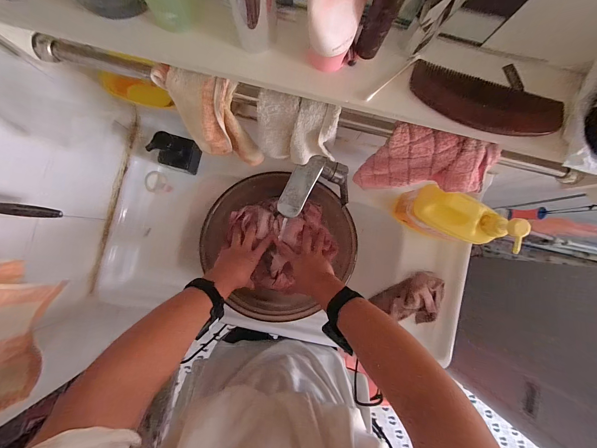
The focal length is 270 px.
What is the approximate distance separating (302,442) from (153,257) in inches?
20.19

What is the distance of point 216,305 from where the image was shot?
1.498ft

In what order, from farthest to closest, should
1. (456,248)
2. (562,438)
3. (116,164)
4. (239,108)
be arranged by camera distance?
(562,438) > (456,248) > (116,164) > (239,108)

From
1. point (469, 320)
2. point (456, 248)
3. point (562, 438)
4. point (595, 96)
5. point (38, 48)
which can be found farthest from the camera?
point (469, 320)

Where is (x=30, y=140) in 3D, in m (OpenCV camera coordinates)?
(-0.379, -0.118, 0.378)

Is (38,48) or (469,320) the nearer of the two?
(38,48)

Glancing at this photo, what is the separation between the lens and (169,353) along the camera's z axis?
35.6 cm

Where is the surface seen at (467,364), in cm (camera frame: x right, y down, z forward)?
(89.0, 74.0, 141.1)

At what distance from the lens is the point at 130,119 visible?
1.860 feet

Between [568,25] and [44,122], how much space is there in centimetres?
65.4

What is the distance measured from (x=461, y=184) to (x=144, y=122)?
625 millimetres

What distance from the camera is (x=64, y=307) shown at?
0.51m

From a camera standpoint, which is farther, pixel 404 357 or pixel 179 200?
pixel 179 200

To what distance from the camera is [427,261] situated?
2.164 feet

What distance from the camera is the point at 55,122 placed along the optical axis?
15.89 inches

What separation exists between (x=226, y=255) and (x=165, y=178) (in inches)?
9.59

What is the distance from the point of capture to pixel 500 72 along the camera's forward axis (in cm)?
27.5

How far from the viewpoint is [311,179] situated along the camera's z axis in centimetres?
42.1

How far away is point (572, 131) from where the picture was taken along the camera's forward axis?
0.27 meters

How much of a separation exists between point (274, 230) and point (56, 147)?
0.41 metres

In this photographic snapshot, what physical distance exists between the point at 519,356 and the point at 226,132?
1458mm

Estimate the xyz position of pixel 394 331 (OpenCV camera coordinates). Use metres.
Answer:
(0.139, 0.156, 0.387)
